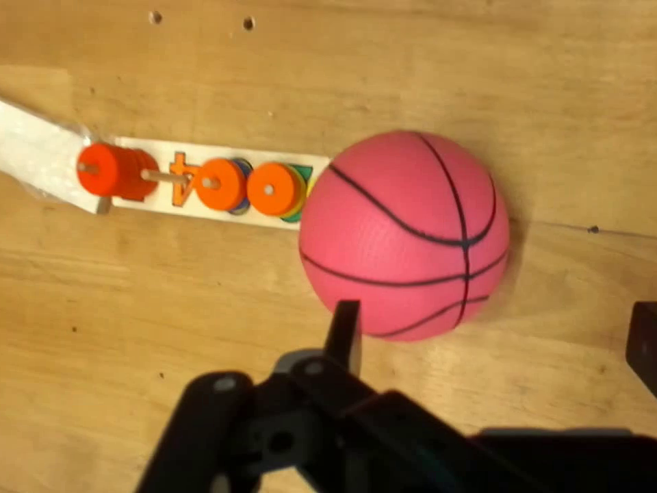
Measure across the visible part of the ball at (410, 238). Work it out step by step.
Actual size ≈ 11.8 cm
Edge pixels: (319, 175), (491, 295)
Size in the image = √((491 − 319)² + (295 − 175)²) = 210 px
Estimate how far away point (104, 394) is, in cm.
42.9
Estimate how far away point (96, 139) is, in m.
0.392
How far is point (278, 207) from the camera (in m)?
0.341
